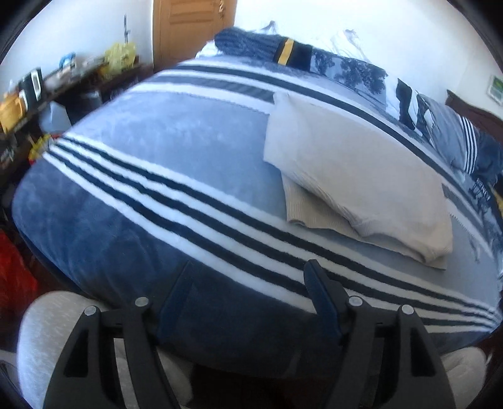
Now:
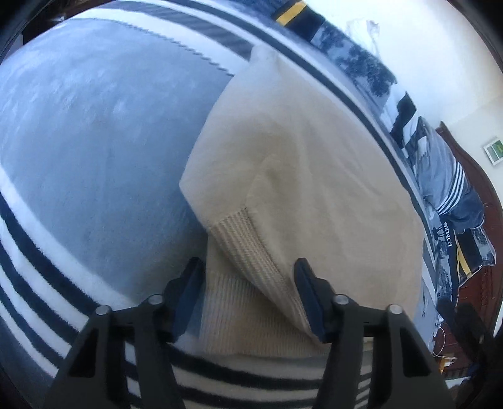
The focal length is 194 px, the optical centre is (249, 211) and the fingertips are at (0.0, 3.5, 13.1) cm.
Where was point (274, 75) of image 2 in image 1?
[291, 108]
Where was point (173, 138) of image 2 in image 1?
[253, 145]
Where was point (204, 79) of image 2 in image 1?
[254, 119]
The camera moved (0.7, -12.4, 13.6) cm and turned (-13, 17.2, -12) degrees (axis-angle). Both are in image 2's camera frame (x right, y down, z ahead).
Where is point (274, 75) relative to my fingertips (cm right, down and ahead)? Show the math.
Same point in image 1: (291, 108)
Lens distortion: too large to triangulate
Estimated depth ≈ 19.4 cm
Right of the camera ≈ 3.1 cm
Down from the camera ≈ -16.7 cm
Offset = (right, down, depth) - fingertips = (3.1, -16.7, 19.4) - (0.0, 3.5, 13.1) = (3.1, -20.2, 6.3) cm
Between the fingers? no
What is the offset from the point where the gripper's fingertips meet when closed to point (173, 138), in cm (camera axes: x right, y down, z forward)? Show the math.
Same point in image 1: (253, 145)
Lens distortion: too large to triangulate
Estimated depth ≈ 13.6 cm
Right of the camera ≈ -5.9 cm
Down from the camera ≈ -5.7 cm
Offset = (right, down, depth) - fingertips = (-5.9, -5.7, 13.6) - (0.0, 3.5, 13.1) = (-5.9, -9.2, 0.5) cm
Between the fingers? no
